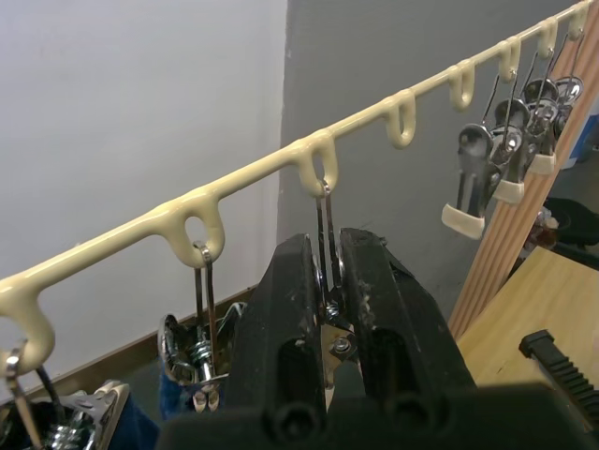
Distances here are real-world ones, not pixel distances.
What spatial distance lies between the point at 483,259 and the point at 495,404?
465 millimetres

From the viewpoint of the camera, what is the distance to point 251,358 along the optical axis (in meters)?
0.066

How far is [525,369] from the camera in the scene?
335 mm

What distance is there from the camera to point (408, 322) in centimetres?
6.7

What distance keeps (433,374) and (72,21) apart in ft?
2.590

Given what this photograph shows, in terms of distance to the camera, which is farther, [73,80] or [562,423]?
[73,80]

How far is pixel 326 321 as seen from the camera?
3.62 inches

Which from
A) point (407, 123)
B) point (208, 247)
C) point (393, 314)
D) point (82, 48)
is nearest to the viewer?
point (393, 314)

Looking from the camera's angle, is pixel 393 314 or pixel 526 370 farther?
pixel 526 370

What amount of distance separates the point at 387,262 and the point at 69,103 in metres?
0.776

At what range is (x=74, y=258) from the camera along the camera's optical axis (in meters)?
0.080

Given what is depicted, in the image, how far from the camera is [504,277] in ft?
1.467

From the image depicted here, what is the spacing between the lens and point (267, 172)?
4.07 inches

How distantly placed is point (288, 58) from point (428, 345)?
3.017 ft

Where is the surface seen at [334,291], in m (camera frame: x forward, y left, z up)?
(0.095, -0.008, -0.017)

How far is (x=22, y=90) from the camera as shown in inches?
24.30

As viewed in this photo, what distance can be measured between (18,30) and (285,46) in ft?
1.727

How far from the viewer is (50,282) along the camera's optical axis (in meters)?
0.081

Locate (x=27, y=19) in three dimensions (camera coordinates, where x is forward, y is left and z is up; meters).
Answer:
(0.582, 0.443, 0.327)

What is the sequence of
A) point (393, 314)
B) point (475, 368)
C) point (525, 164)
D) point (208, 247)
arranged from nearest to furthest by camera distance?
point (393, 314) < point (208, 247) < point (525, 164) < point (475, 368)

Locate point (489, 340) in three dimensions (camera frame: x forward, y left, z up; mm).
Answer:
(358, -180, -113)

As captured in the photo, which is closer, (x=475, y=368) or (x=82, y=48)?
(x=475, y=368)
